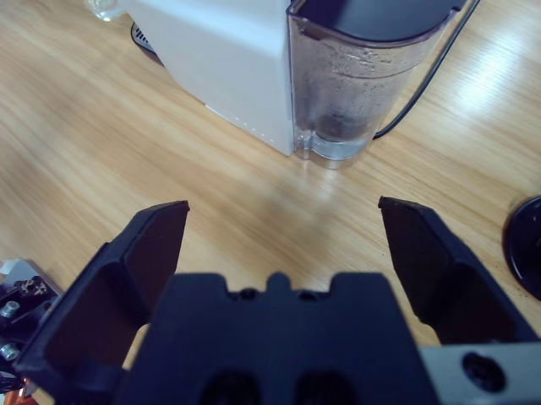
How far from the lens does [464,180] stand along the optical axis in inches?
10.35

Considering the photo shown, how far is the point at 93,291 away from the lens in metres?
0.07

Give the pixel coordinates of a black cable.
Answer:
(428, 80)

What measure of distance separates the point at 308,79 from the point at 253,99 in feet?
0.22

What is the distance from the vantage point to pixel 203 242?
27.2 centimetres

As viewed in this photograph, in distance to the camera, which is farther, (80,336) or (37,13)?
(37,13)

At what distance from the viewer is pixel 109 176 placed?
0.30m

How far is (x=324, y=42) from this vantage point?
12.4 centimetres

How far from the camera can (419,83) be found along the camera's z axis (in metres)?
0.29

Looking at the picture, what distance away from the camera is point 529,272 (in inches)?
9.21

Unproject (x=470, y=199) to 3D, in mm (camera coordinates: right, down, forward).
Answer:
(200, -16, 259)

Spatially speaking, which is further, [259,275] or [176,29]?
[259,275]

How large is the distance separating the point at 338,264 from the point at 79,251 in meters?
0.29

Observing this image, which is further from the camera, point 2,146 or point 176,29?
point 2,146

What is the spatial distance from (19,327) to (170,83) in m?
0.31

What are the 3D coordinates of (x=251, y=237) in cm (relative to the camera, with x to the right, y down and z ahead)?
(-2.8, 2.5, 26.9)

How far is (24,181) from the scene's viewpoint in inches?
12.04

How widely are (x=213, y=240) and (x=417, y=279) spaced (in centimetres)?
21.8
